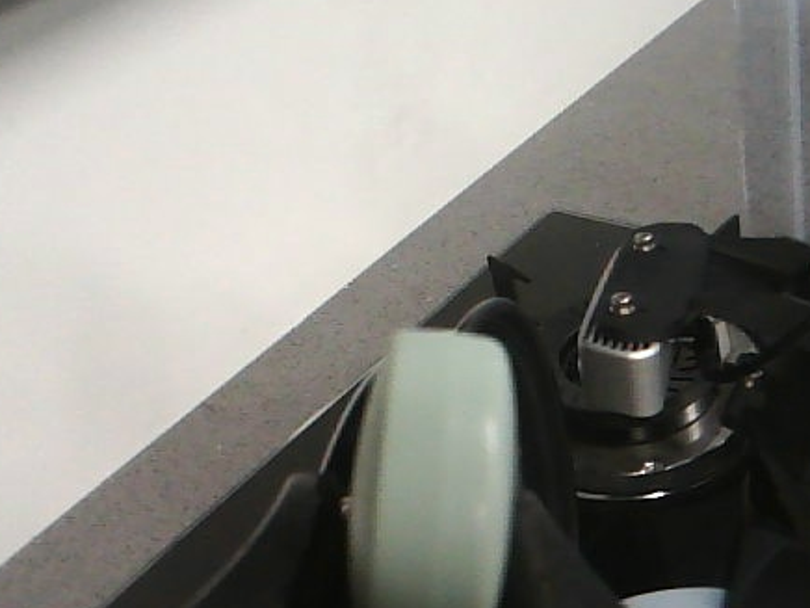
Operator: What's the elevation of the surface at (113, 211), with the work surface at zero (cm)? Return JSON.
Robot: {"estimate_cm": 16.0}
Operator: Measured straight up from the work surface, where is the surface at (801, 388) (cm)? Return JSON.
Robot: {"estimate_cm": 18.1}
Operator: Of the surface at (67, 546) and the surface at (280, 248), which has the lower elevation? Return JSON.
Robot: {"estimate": "surface at (67, 546)"}
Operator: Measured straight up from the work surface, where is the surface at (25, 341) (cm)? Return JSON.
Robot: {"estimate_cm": 12.0}
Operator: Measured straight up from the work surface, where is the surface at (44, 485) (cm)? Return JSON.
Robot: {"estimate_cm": 2.8}
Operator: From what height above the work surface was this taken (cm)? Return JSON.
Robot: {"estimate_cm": 37.7}
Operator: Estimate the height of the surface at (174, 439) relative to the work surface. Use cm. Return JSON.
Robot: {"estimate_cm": 0.0}
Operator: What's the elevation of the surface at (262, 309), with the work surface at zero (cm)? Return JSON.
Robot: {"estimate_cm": 3.2}
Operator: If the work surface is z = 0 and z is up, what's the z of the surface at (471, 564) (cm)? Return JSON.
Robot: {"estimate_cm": 30.3}
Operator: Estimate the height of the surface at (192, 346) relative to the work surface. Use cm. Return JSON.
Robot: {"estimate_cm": 4.3}
